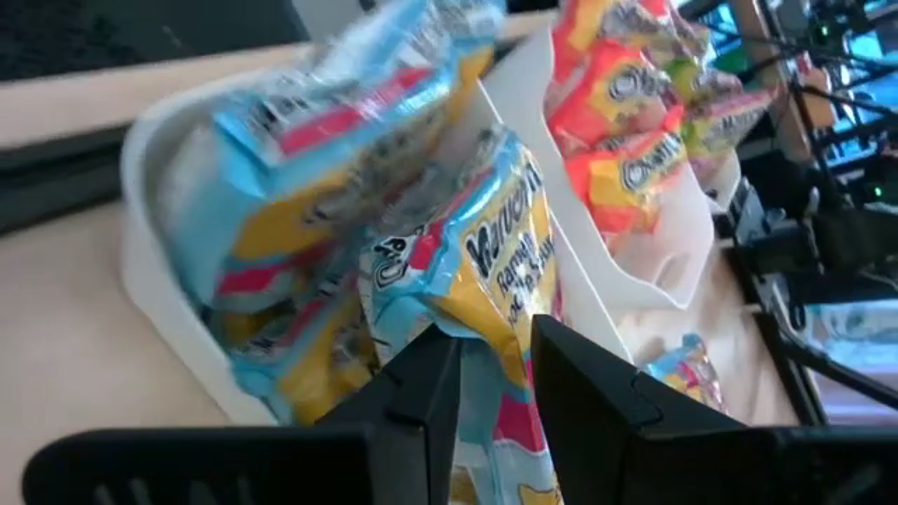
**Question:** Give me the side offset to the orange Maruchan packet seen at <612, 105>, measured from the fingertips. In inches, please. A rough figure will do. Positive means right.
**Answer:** 3

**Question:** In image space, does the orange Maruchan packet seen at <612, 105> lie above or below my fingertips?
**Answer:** above

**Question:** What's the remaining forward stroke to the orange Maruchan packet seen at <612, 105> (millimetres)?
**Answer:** 196

